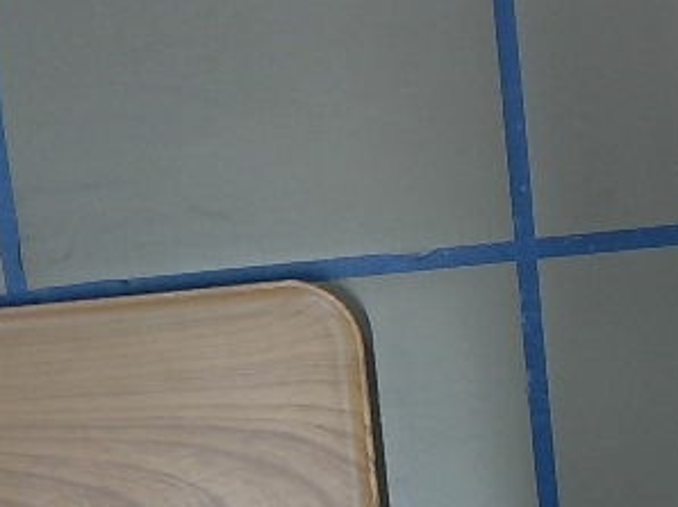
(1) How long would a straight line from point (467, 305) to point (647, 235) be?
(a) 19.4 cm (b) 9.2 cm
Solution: b
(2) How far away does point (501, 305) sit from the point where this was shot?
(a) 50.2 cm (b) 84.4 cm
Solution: a
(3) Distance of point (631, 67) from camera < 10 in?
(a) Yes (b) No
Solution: b
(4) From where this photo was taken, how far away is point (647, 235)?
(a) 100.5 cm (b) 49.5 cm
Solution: b
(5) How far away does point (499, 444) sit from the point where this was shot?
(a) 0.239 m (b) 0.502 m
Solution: b
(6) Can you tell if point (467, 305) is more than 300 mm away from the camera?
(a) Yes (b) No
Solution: a
